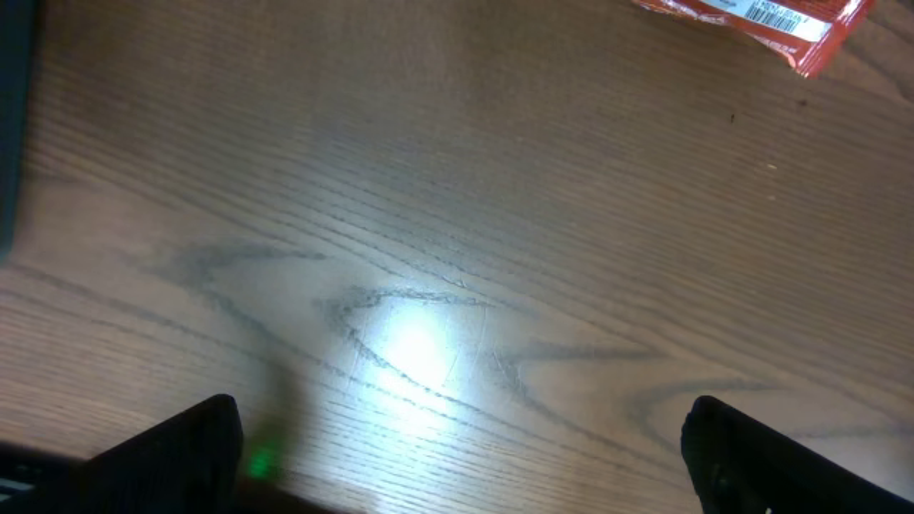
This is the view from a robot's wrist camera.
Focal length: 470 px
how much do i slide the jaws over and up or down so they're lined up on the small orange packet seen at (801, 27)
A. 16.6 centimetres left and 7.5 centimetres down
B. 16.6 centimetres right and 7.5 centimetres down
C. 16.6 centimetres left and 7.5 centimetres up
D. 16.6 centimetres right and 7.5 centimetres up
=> D
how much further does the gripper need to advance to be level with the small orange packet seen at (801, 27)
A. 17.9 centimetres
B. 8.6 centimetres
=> A
